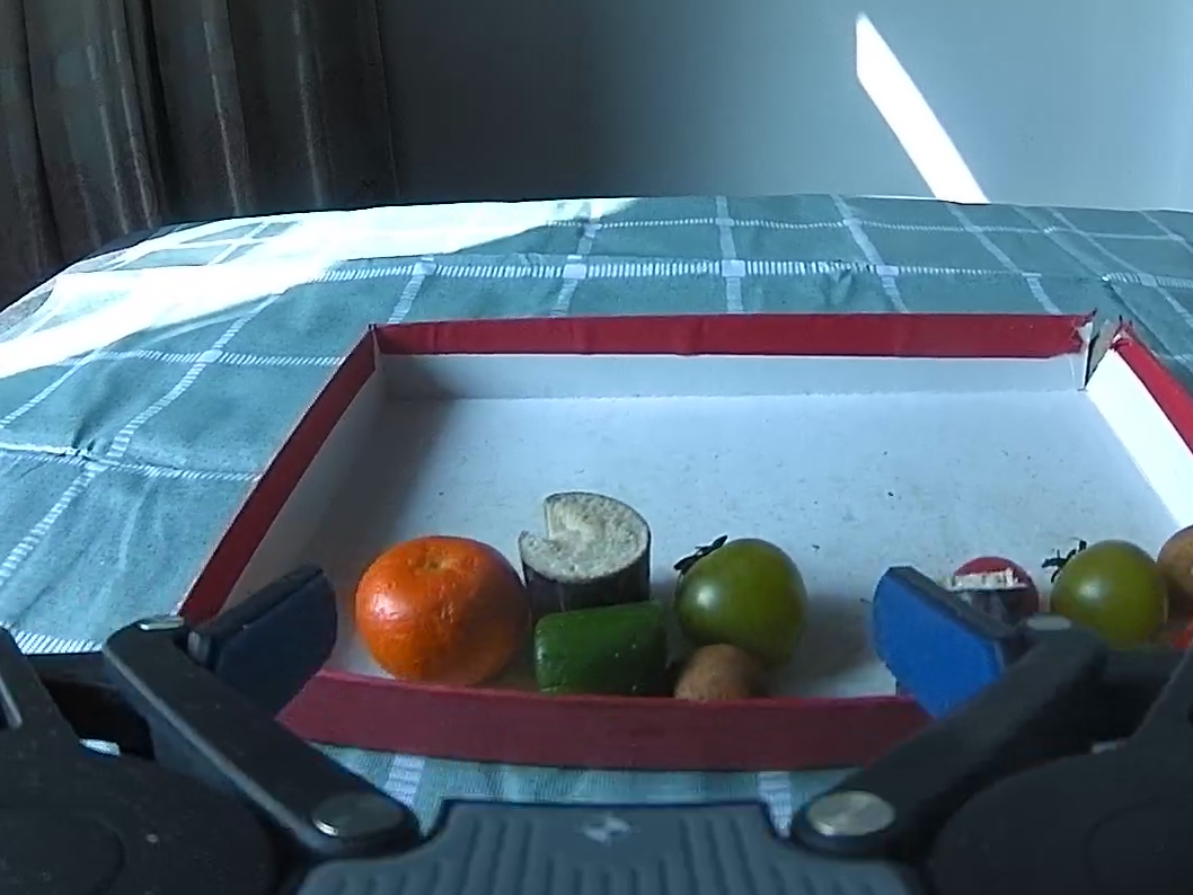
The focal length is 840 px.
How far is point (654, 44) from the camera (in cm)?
110.7
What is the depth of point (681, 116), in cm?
113.7
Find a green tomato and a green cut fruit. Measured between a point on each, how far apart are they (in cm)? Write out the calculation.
Green tomato: pixel (739, 594), depth: about 20.1 cm
Green cut fruit: pixel (588, 650), depth: about 18.1 cm
Offset across the image: about 3.8 cm
Depth offset = 20.1 - 18.1 = 2.0 cm
Distance = sqrt(offset across the image^2 + depth offset^2) = sqrt(3.8^2 + 2.0^2) = 4.3 cm
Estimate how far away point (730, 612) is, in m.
0.20
